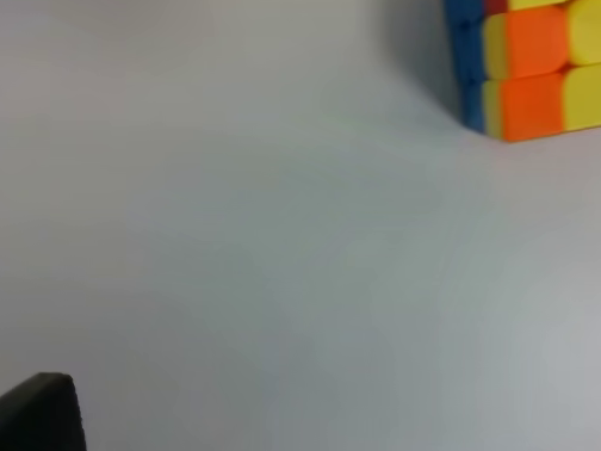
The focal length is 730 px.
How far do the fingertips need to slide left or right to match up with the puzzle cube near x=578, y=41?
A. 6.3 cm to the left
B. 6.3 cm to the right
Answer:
B
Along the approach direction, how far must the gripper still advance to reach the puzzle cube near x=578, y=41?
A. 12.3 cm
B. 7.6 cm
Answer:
A
